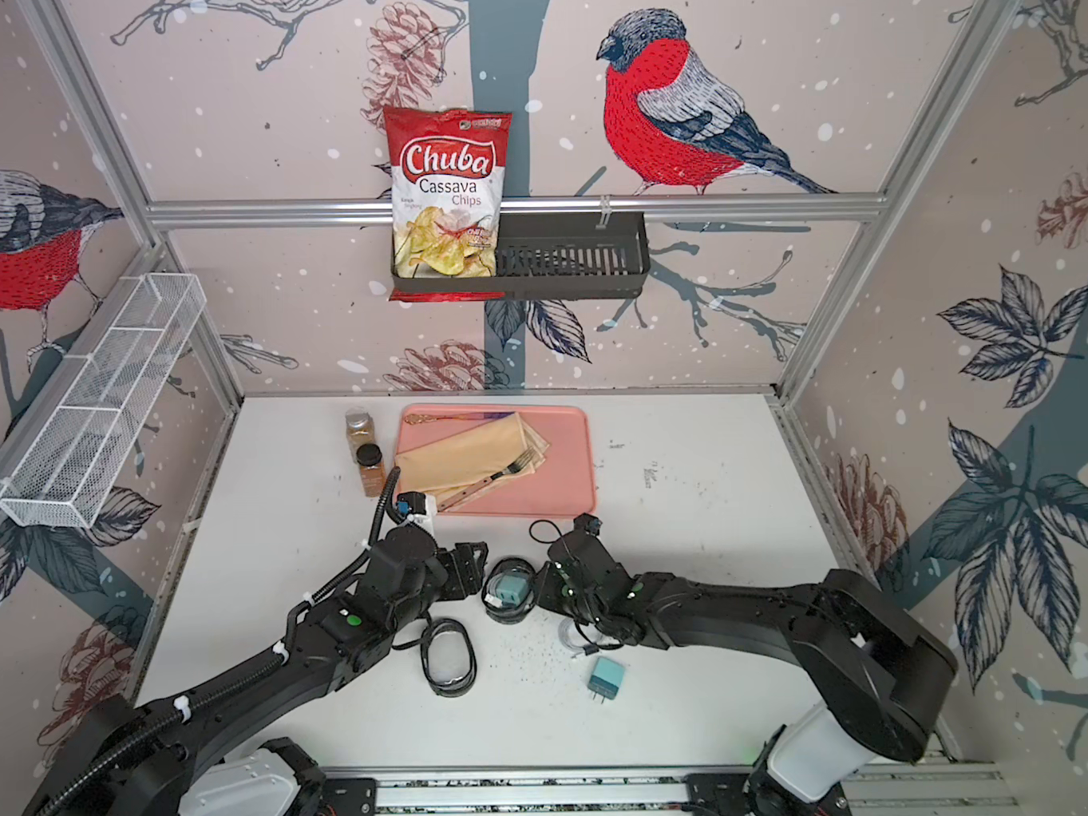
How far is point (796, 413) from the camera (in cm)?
125.1
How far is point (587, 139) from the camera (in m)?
0.895
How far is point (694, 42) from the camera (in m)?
0.801
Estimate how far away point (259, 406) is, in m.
1.219
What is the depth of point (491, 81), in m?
0.839
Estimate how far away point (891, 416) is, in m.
0.941
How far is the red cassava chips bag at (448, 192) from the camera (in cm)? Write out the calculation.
Real size ≈ 17.5 cm
Opposite edges: (389, 192), (507, 192)
Size in pixels = 507 - 389 = 118 px
Focal length ≈ 580 px
Distance from the camera = focal length * real size / size in pixels = 580 * 17.5 / 118 = 86.0 cm
